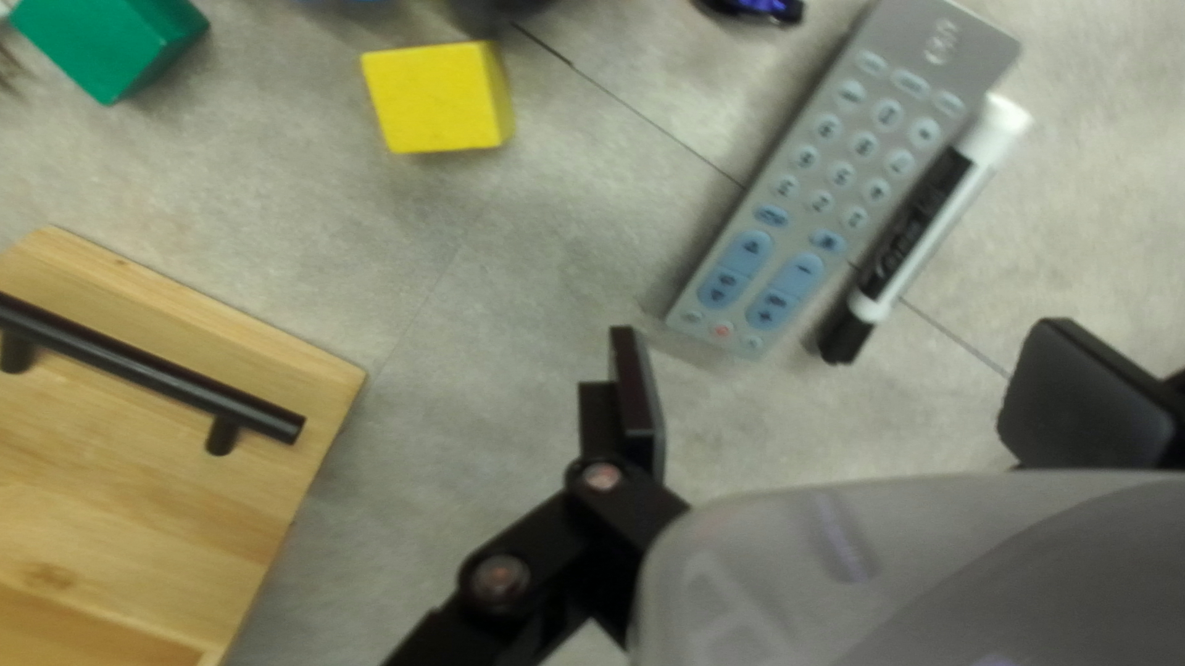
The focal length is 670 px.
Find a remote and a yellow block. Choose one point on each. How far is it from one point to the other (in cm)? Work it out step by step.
Remote: pixel (895, 102), depth ≈ 21.2 cm
Yellow block: pixel (438, 84), depth ≈ 21.6 cm
Difference in the image plane ≈ 14.7 cm
Depth difference = 21.6 - 21.2 = 0.4 cm
Distance = sqrt(difference in the image plane^2 + depth difference^2) = sqrt(14.7^2 + 0.4^2) = 14.7 cm
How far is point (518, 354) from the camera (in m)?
0.330
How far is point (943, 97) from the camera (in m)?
0.209
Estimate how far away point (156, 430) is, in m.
0.257
